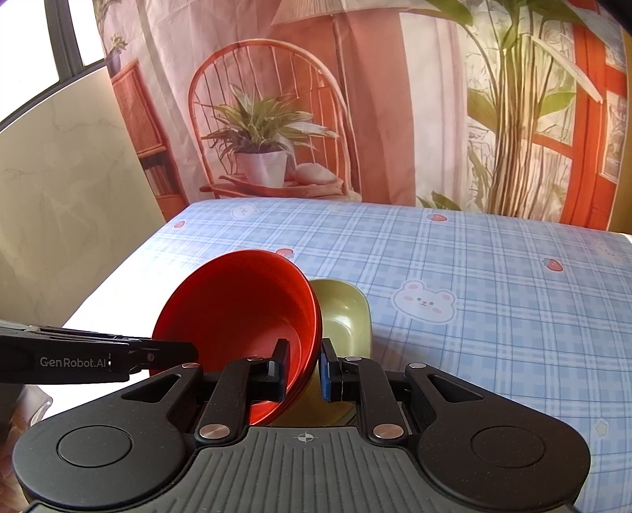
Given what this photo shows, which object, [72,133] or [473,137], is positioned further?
[72,133]

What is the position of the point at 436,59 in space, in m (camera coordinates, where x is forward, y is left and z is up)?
(0.330, -0.201, 0.331)

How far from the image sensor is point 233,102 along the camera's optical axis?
54.3cm

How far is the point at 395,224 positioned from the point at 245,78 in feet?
1.375

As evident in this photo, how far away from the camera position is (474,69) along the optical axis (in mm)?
313

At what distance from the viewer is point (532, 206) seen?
39.6 centimetres

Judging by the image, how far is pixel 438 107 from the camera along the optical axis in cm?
38.6

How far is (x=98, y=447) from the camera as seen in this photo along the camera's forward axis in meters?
0.042

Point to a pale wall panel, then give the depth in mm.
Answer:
[59,190], 742 mm

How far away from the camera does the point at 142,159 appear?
822 millimetres

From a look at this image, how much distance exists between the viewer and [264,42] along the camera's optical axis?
420 millimetres

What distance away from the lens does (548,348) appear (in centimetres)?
20.2

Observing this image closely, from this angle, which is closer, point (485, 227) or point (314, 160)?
point (485, 227)

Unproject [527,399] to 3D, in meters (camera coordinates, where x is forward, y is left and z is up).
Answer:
(0.177, -0.184, -0.103)

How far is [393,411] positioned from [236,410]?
0.037 m

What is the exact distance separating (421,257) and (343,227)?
12.8 centimetres

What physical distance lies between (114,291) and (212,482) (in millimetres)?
499

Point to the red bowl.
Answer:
(241,311)

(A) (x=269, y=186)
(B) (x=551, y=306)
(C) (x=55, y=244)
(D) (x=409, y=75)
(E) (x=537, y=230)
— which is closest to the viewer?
(B) (x=551, y=306)

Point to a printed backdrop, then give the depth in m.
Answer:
[316, 98], 0.469 m

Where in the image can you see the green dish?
[343,315]
